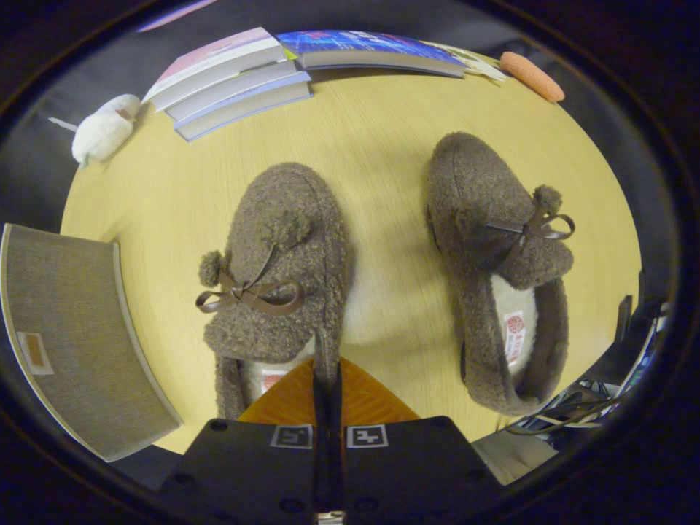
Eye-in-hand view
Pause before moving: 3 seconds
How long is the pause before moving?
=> The pause before moving is 3 seconds.
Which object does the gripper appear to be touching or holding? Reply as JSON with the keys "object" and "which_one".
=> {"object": "brown shoe", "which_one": "left"}
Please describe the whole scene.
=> A pair of fuzzy brown shoes with bows and pom-poms sits on a light wooden table. Books, a white soft-looking object and an orange object are along the far edge, and a grey fabric-covered item with a label is on the left. The robot's gripper, with orange fingers, reaches in from the bottom.
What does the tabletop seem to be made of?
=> The tabletop seems to be made of light-coloured wood or a wood-look laminate.
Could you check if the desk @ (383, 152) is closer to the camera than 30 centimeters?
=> Yes
